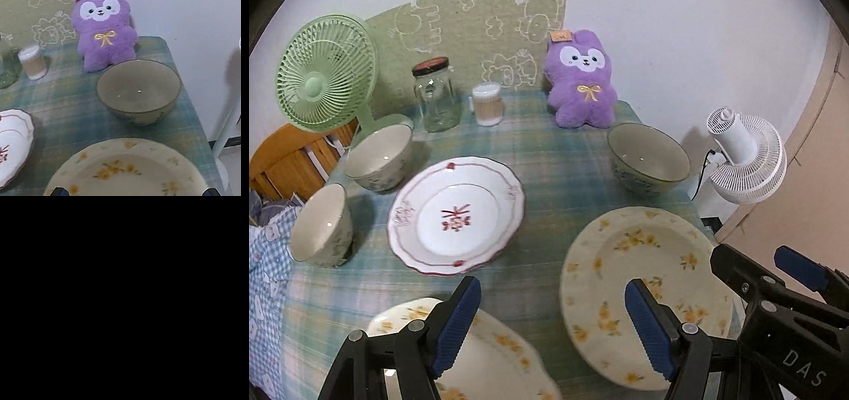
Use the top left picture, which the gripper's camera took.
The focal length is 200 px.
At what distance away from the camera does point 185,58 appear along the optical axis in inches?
24.47

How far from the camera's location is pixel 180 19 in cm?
53.2

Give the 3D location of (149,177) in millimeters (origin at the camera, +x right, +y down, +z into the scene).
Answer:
(36, 100, 237)

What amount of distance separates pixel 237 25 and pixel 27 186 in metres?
0.69

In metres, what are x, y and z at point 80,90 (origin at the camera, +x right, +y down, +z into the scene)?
(-0.081, -0.016, 0.406)

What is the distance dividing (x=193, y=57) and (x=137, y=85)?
1.221 ft

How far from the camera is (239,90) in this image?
0.73 metres

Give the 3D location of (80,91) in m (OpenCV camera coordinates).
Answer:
(-0.081, -0.014, 0.405)

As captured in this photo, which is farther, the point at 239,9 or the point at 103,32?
the point at 239,9

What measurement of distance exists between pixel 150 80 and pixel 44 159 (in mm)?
214

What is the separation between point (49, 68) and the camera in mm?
499

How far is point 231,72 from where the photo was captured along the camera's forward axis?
2.184ft

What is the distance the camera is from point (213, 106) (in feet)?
2.57

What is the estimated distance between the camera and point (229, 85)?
2.321 ft

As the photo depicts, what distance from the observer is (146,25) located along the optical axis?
1.781ft

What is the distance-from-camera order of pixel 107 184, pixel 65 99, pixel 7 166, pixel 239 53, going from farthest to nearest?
1. pixel 239 53
2. pixel 65 99
3. pixel 7 166
4. pixel 107 184

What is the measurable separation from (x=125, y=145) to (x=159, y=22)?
0.41 meters

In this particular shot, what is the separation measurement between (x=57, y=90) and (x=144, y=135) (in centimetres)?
22.4

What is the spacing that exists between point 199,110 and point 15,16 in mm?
753

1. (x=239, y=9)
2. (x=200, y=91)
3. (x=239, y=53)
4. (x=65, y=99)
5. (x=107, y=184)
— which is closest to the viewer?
(x=107, y=184)

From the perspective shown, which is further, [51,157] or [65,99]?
[65,99]

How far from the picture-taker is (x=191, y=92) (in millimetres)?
724

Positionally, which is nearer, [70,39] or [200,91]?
[70,39]
